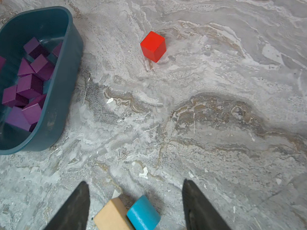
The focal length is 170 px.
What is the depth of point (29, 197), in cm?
25.8
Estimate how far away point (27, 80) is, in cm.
31.4
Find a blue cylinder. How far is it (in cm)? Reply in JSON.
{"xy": [143, 216], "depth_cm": 19.0}
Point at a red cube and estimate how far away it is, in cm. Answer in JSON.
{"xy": [153, 46], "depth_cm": 27.1}
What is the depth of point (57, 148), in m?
0.278
